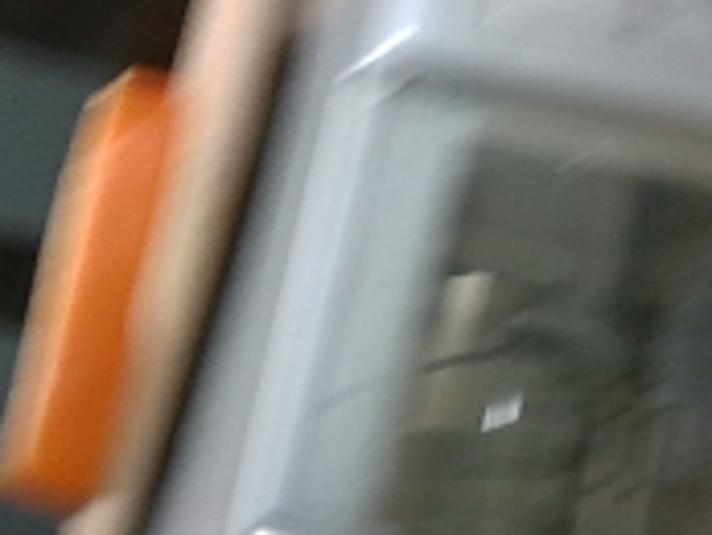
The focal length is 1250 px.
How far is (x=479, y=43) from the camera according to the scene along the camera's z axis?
0.764ft

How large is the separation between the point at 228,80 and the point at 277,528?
0.10 metres

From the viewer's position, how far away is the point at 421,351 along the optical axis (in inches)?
9.14

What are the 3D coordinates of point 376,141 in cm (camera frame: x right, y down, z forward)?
(0.4, -2.3, 23.5)

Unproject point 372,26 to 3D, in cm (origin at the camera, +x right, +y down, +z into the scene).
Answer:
(0.3, -4.5, 23.7)

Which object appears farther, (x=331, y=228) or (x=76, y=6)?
(x=76, y=6)

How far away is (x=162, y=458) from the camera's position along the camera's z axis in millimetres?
309

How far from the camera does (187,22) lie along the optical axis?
38.9cm

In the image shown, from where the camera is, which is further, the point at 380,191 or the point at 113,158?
the point at 113,158

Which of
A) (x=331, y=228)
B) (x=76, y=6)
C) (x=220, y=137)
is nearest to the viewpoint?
(x=331, y=228)

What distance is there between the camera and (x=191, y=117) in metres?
0.28

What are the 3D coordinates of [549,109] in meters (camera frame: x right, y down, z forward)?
(0.036, -0.030, 0.234)

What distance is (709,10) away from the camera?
233 millimetres

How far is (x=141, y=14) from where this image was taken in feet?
1.27

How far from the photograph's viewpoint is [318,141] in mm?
246

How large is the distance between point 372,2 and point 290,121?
3.9 centimetres

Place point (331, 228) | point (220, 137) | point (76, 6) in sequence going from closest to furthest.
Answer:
point (331, 228) < point (220, 137) < point (76, 6)

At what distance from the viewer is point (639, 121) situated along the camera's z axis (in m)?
0.23

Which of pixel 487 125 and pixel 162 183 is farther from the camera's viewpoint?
pixel 162 183

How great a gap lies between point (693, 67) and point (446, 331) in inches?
2.64

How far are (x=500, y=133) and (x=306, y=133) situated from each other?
0.138ft

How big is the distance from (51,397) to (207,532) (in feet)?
0.19
